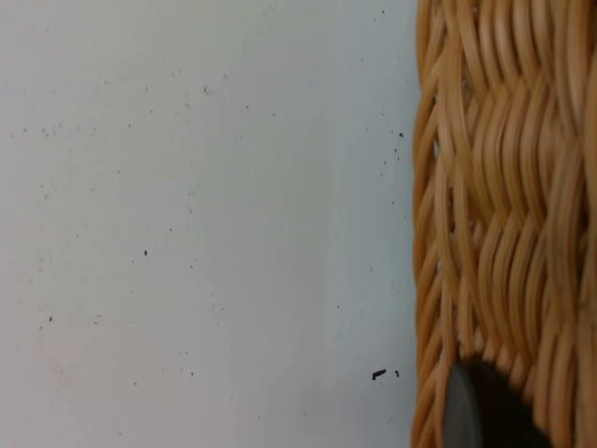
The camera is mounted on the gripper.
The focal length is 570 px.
How much is the distance from pixel (408, 353) to pixel (37, 93) (inches)? No need to be exact.
Answer:
around 7 inches
What distance separates pixel (408, 353) from the camera (inches)? No need to be exact.
Answer:
around 11 inches
How long would a straight line from pixel (220, 39) to pixel (347, 418) be (inches)? No need to be exact.
Answer:
around 7 inches
What's the distance from my viewpoint to pixel (37, 93) (inches)? No need to be exact.
Answer:
around 7 inches
how far is pixel (342, 231) from pixel (172, 220) in real life
(in inches) No need to be exact.
Answer:
around 3 inches
